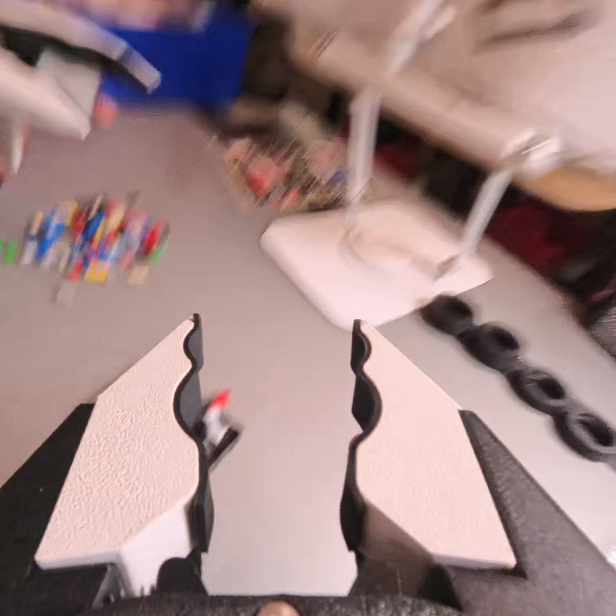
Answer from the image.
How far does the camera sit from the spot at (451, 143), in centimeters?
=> 30.5 cm
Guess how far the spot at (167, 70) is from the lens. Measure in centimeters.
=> 59.1 cm
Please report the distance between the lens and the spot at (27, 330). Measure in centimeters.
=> 27.4 cm
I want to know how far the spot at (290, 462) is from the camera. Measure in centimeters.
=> 24.5 cm
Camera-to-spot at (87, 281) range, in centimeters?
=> 32.4 cm
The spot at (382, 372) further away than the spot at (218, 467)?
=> no
